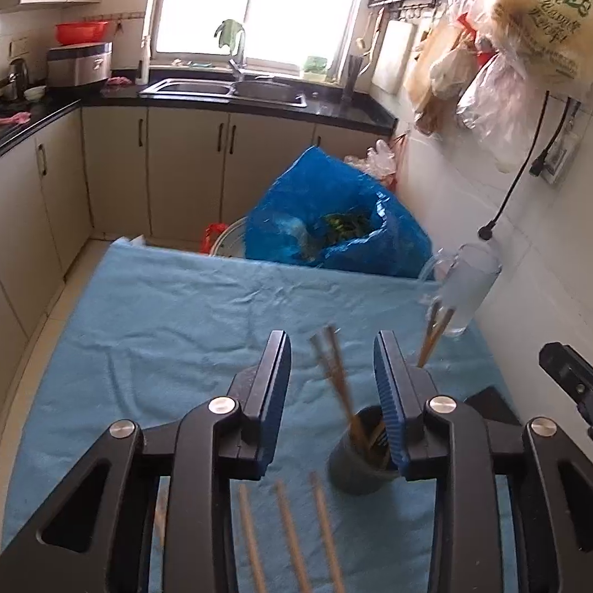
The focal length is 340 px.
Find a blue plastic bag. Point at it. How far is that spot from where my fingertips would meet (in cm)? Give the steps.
Where the fingertips would meet: at (332, 341), depth ≈ 13.1 cm
Blue plastic bag: at (285, 228), depth ≈ 80.6 cm
Ahead = object depth - fingertip depth = 80.6 - 13.1 = 67.5 cm
Right of the fingertips ≈ -11.3 cm
Down from the fingertips ≈ -9.3 cm
Straight-line distance = sqrt(ahead^2 + right^2 + down^2) = sqrt(67.5^2 + (-11.3)^2 + (-9.3)^2) = 69.1 cm
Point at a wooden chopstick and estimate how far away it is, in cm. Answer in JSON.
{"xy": [313, 477], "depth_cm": 32.5}
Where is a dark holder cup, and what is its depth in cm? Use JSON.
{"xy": [352, 475], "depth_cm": 28.2}
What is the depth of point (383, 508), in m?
0.305
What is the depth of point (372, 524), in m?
0.288
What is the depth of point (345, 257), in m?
0.684
